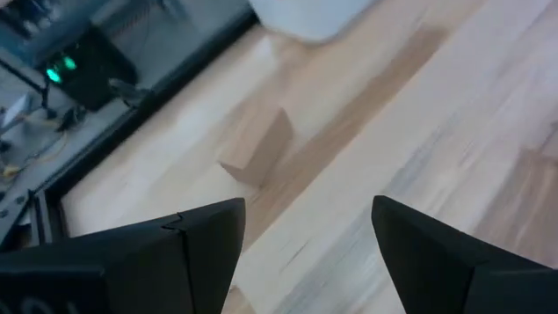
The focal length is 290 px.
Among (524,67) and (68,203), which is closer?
(524,67)

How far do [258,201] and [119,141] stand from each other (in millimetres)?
221

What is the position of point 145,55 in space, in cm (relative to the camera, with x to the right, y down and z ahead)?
(-125.4, -94.9, 268.0)

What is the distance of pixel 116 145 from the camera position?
344 mm

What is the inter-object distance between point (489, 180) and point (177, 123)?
29.5cm

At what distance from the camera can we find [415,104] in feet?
0.72

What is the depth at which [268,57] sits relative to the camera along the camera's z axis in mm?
330

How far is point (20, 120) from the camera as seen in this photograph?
2.69m

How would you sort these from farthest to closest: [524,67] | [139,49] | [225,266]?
[139,49]
[524,67]
[225,266]

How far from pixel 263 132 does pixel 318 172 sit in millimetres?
54

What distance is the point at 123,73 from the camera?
2489 mm

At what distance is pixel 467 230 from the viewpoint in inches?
6.25

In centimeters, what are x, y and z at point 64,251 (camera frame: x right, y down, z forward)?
(-3.6, 1.6, 4.7)

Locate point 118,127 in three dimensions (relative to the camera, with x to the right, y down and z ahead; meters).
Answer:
(-0.192, -0.036, 0.340)

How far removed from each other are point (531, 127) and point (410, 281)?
165mm

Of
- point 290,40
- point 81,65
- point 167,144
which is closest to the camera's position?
point 167,144

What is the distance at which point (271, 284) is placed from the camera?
0.602 feet

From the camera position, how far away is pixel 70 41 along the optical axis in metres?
2.19

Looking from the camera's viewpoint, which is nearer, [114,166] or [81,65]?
[114,166]

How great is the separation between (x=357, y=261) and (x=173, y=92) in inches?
11.65

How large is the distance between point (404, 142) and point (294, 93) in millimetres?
117

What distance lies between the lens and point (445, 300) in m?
0.07

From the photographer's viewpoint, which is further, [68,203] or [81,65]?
[81,65]
